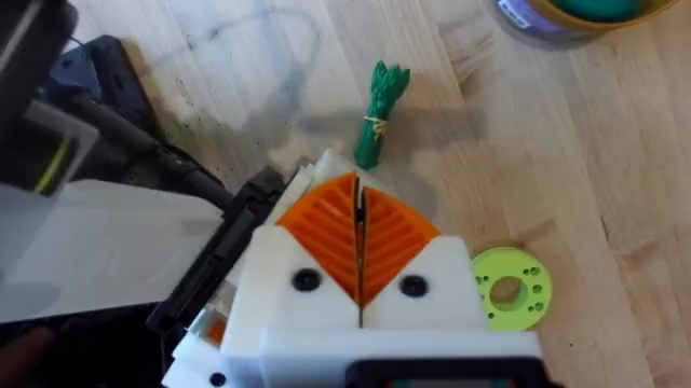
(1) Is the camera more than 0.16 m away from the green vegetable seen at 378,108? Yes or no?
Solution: yes
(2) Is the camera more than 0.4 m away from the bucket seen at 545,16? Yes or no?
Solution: no
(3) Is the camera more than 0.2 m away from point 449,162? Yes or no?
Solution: yes
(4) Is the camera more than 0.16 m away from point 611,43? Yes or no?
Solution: yes
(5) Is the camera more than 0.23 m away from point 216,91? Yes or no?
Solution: yes
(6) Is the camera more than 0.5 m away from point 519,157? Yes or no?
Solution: no
